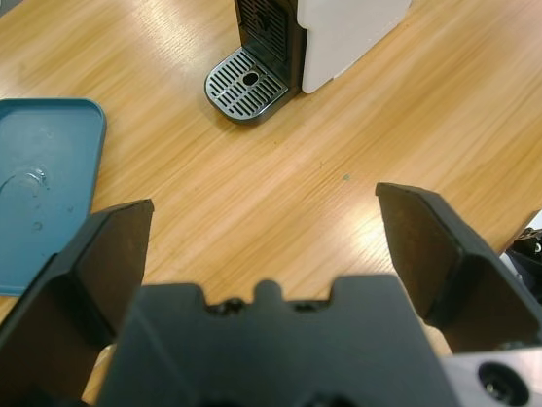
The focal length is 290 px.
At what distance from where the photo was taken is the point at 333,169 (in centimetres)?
33.8

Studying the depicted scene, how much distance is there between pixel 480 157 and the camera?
33.8 centimetres

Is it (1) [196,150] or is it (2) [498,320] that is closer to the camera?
(2) [498,320]

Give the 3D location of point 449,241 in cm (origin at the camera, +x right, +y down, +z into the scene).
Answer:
(4.5, 1.0, 7.4)

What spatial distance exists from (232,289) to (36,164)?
0.286 m

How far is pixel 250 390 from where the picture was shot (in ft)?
0.127

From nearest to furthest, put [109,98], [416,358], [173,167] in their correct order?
1. [416,358]
2. [173,167]
3. [109,98]

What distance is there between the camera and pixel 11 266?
12.25 inches

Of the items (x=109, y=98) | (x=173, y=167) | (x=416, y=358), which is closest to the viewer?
(x=416, y=358)

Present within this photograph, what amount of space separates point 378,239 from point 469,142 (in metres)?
0.160

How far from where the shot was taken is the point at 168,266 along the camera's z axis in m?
0.310

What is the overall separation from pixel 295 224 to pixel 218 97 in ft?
0.559

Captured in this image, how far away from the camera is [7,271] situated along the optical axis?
12.19 inches

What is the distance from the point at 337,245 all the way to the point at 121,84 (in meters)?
0.338

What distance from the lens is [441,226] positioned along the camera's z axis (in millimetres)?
78

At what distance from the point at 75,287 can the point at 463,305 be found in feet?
0.324

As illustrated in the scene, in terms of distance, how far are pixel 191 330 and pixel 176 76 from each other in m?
0.395

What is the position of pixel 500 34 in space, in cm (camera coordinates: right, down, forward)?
(29.8, -21.9, 38.7)

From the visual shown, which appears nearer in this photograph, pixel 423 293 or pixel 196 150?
pixel 423 293

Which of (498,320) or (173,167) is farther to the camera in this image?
(173,167)

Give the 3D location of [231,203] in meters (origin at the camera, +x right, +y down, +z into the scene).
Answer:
(-0.046, 0.000, 0.330)

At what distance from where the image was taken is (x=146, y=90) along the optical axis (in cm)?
37.4

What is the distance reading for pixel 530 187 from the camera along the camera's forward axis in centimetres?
32.6
